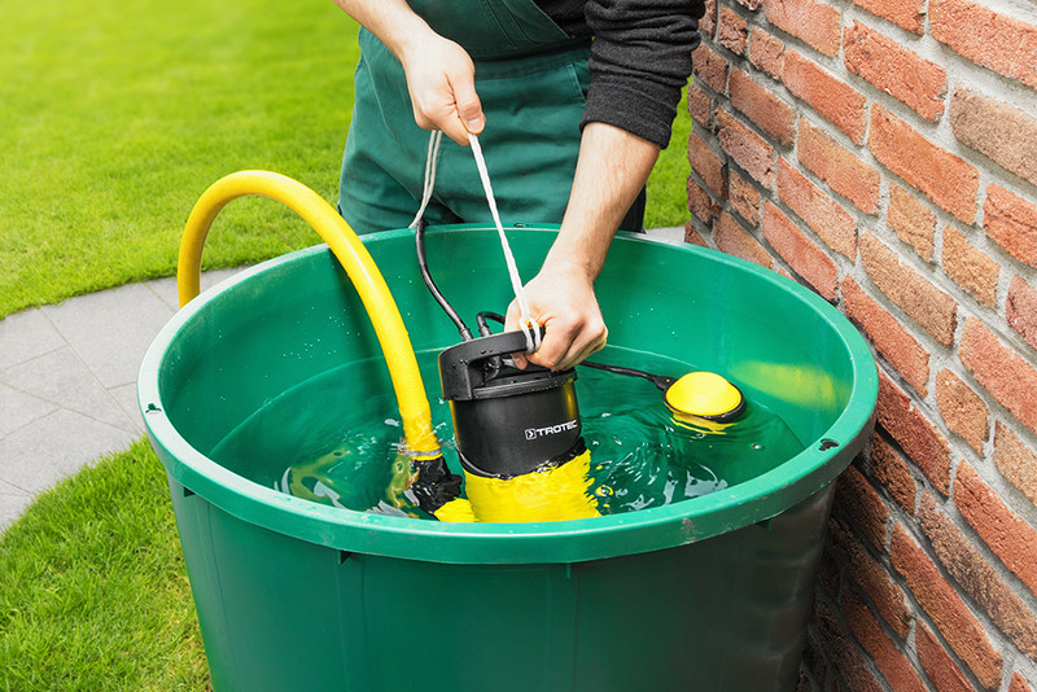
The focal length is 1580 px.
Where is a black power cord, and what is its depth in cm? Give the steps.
Location: (433, 285)
Endpoints: (415, 228), (463, 340)
Size in pixels = sqrt((463 - 415)**2 + (340 - 228)**2) = 122 px
True size ~ 17.1 cm
Distance = focal length * true size / size in pixels = 1580 * 17.1 / 122 = 221.5 cm
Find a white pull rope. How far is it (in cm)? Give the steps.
Location: (491, 200)
Endpoints: (432, 132), (538, 347)
Size in pixels = sqrt((538 - 432)**2 + (347 - 132)**2) = 240 px
True size ~ 29.2 cm
Distance = focal length * true size / size in pixels = 1580 * 29.2 / 240 = 192.2 cm
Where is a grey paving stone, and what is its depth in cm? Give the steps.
Location: (112, 329)
Endpoints: (65, 337), (171, 315)
Size in pixels = sqrt((171 - 65)**2 + (337 - 315)**2) = 108 px
True size ~ 23.4 cm
Distance = focal length * true size / size in pixels = 1580 * 23.4 / 108 = 342.3 cm
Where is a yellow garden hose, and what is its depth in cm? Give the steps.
Location: (353, 267)
Endpoints: (221, 179), (438, 454)
Size in pixels = sqrt((438 - 221)**2 + (454 - 179)**2) = 350 px
True size ~ 48.9 cm
Distance = focal length * true size / size in pixels = 1580 * 48.9 / 350 = 220.7 cm
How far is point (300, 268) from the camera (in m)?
2.334
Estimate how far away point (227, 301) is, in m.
2.209
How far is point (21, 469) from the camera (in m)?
2.887
